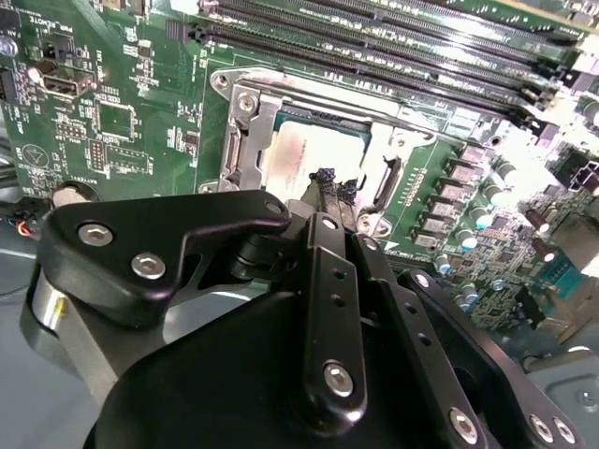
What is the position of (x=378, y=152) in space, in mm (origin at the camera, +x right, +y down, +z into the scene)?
(36, -31, 166)

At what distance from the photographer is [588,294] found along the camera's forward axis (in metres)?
0.197

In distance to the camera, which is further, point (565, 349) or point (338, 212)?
point (565, 349)

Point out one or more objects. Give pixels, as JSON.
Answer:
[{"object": "wire lever", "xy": [374, 121]}]

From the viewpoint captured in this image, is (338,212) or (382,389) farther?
(338,212)

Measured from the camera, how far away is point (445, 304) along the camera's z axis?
0.110m

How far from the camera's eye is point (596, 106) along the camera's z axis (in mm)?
155

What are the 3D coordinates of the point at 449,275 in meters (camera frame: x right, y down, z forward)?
(0.089, 0.031, 0.218)

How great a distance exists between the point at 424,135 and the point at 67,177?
176 mm

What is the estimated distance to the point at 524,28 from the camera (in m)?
0.139

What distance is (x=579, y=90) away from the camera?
0.454 ft

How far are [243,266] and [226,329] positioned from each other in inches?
1.56

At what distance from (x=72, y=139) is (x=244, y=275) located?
0.125 m

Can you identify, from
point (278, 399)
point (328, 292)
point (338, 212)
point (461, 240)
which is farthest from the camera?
point (461, 240)

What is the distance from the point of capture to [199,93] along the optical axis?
0.160 meters

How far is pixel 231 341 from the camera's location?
6.9cm

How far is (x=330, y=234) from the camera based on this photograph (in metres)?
0.118

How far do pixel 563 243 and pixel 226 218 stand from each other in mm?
183
